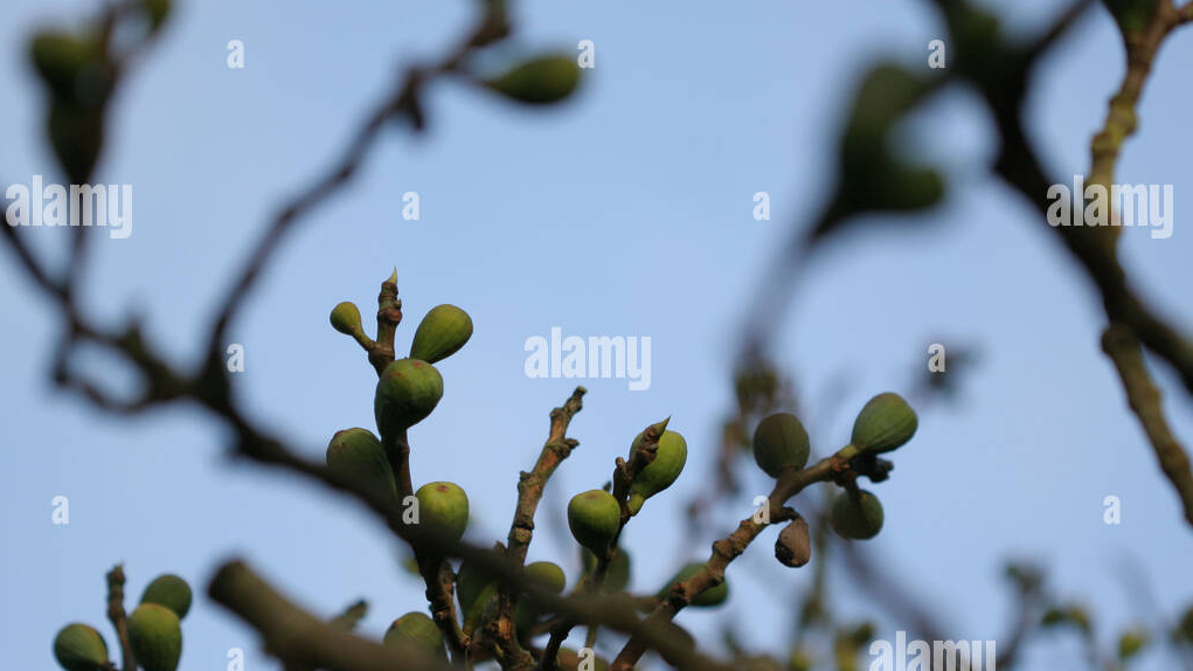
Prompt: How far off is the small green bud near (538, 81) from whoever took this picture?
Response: Roughly 62.9 centimeters.

